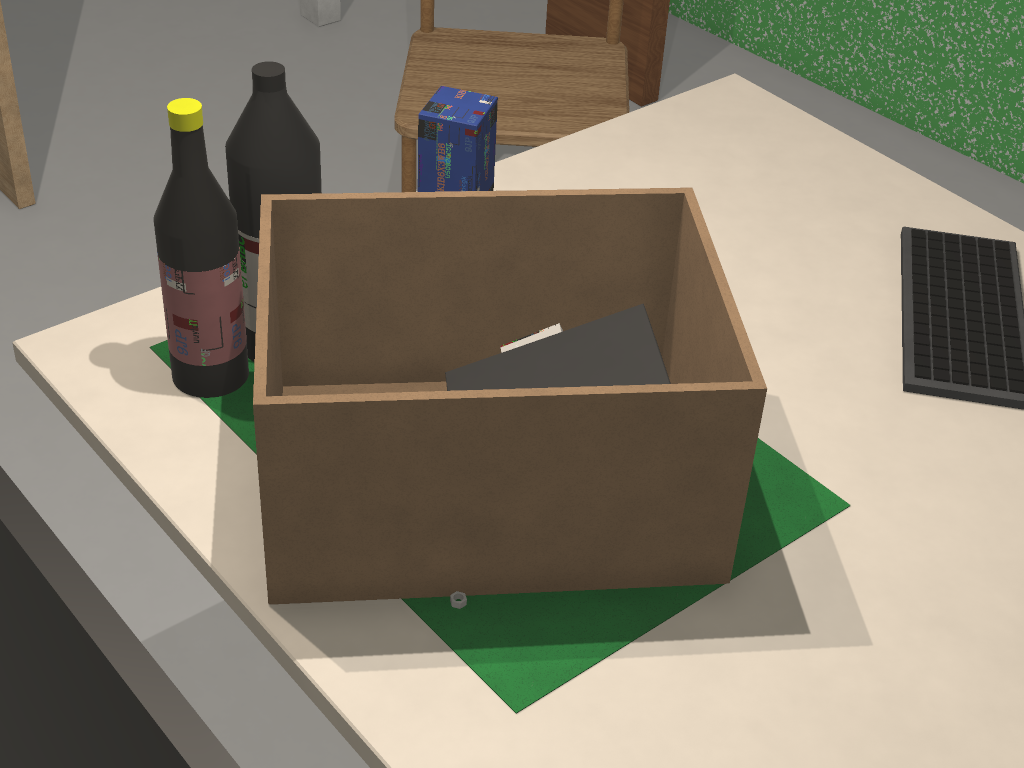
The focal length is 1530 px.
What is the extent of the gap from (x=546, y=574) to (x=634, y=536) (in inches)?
3.28

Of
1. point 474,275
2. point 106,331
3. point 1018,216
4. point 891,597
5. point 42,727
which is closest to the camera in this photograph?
point 42,727

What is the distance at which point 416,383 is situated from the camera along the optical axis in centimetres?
153.7

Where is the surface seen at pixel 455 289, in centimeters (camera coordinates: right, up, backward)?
(-5.4, 9.1, -147.1)

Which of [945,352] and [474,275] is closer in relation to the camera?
[474,275]

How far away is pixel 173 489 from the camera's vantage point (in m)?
1.407

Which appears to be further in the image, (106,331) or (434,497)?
(106,331)

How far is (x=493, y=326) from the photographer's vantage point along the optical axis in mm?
1504

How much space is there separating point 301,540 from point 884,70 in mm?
2952

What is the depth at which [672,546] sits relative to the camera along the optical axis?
1307mm

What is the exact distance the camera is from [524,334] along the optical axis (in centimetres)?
151.4

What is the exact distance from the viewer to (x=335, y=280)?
145.0cm

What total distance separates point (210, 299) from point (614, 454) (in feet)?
1.443

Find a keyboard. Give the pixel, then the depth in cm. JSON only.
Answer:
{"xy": [962, 318], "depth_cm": 164.7}

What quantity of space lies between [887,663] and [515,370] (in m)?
0.411

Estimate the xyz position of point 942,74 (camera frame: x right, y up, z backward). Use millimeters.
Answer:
(1043, 750, -3714)

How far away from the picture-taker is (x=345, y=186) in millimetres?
3515

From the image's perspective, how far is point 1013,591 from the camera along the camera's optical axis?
1.355 m
